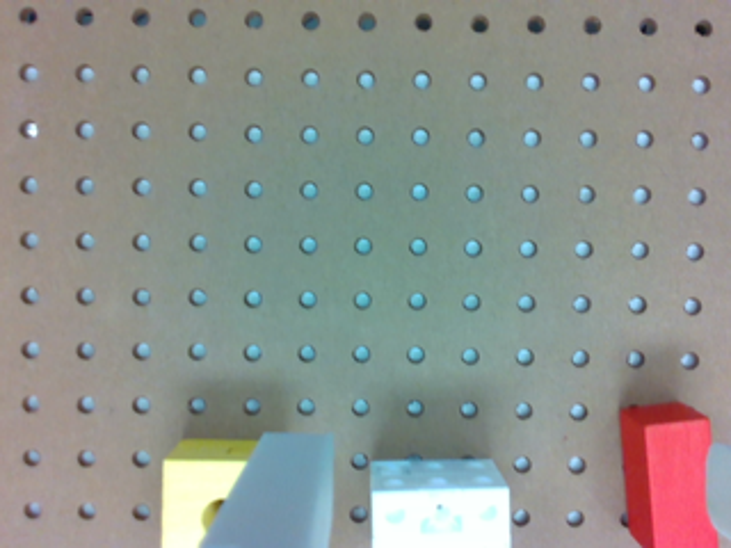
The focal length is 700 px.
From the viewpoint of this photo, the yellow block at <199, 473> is 298 mm away.
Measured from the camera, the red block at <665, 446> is 298 mm away.
